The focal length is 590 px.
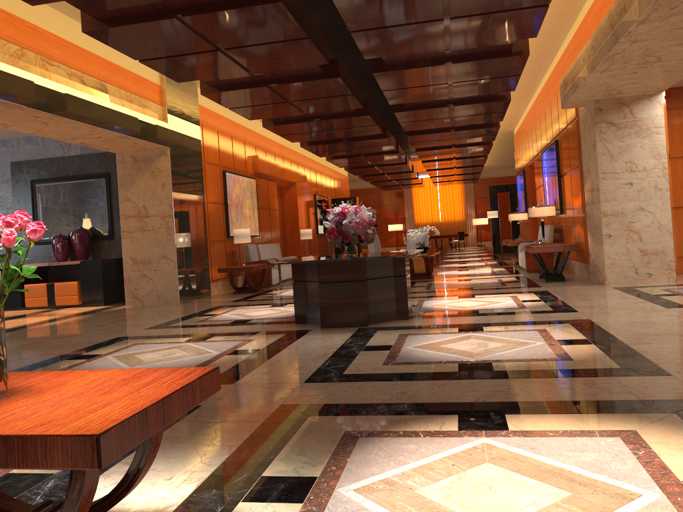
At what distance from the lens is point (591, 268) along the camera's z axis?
9.52 m

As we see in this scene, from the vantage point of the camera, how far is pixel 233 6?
19.1ft

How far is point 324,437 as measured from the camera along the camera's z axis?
2.86 metres

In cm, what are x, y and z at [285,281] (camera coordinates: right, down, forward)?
(-137, 119, 1450)

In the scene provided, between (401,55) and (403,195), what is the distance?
85.2ft

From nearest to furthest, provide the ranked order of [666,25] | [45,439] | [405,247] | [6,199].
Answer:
1. [45,439]
2. [666,25]
3. [6,199]
4. [405,247]

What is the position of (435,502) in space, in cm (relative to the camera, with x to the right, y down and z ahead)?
(34, 96, 210)

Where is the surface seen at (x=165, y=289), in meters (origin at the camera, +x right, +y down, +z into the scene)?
(-3.08, 0.99, 10.34)

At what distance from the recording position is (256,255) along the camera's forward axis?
42.9 ft

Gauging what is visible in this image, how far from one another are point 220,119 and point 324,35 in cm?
433

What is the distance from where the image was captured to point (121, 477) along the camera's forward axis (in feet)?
8.32

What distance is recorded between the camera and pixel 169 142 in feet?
33.9

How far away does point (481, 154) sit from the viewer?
1852 cm

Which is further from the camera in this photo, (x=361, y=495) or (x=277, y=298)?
(x=277, y=298)

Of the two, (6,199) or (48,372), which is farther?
(6,199)

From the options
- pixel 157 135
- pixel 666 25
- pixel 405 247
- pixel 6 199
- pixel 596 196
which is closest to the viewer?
pixel 666 25

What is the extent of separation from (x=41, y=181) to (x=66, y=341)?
21.0ft

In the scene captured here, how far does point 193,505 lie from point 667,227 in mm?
8248

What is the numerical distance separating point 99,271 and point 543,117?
9.75 metres

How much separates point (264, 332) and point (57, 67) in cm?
447

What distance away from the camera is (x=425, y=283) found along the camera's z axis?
11067mm

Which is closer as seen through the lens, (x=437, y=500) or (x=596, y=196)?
(x=437, y=500)

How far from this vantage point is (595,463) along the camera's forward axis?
92.1 inches
